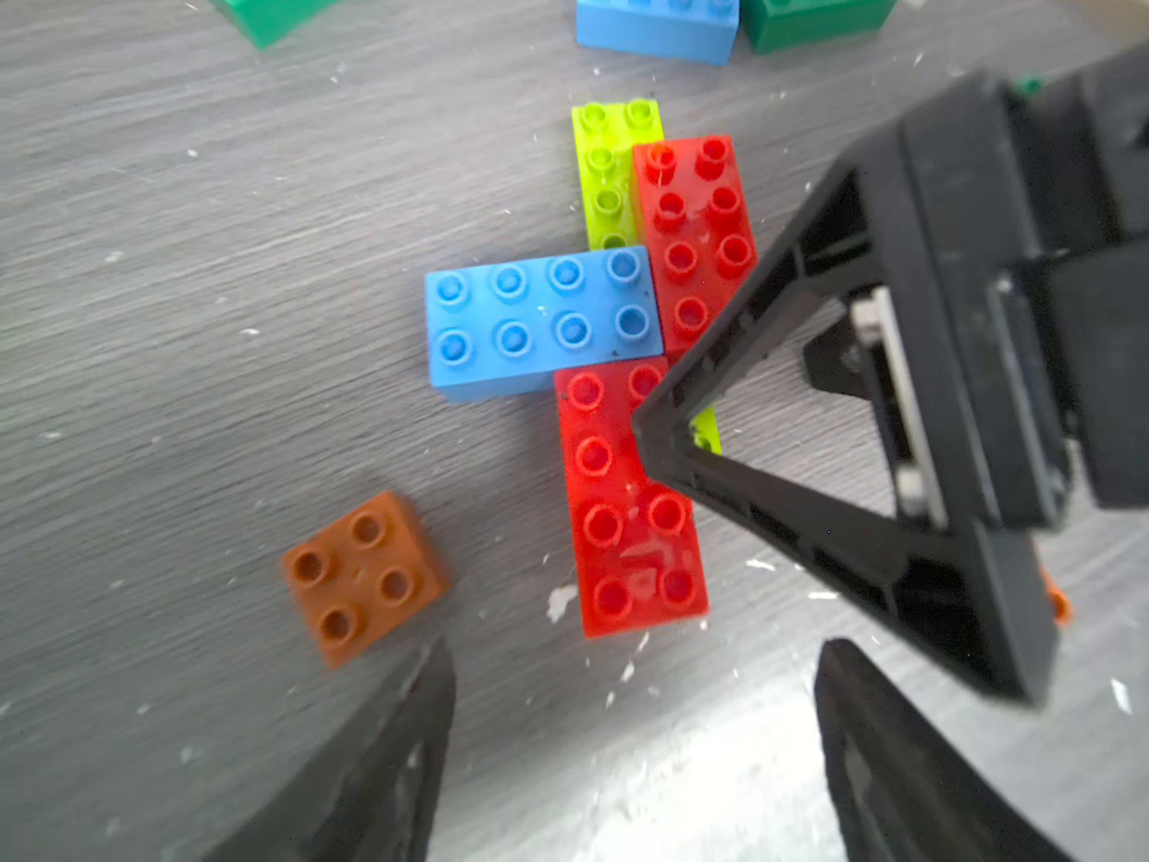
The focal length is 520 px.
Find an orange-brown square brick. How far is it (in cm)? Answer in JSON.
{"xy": [364, 575], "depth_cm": 14.1}
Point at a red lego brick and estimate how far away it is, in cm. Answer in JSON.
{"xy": [638, 559], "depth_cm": 13.3}
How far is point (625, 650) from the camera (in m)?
0.16
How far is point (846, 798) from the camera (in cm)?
8.0
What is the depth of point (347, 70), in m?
0.20
